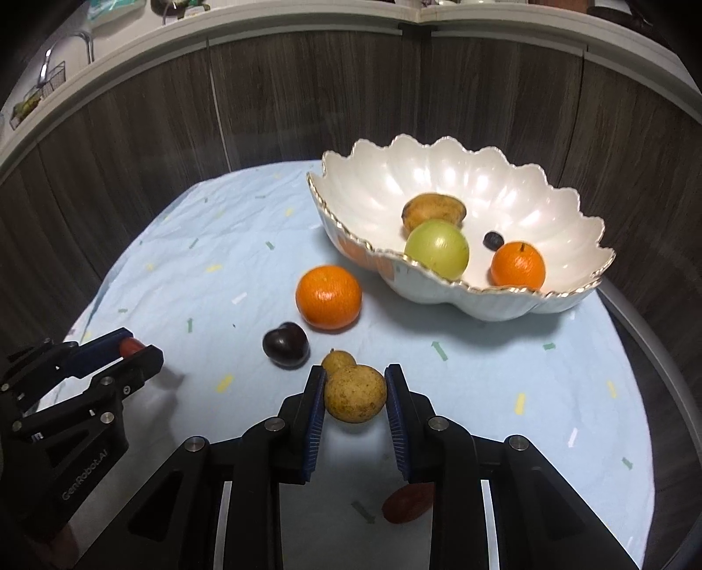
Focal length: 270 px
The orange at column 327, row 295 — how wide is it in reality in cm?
about 4.4 centimeters
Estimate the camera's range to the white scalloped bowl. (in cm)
about 27.5 centimeters
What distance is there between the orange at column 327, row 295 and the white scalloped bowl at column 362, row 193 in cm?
about 15.6 centimeters
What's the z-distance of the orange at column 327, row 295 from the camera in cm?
about 17.0 centimeters
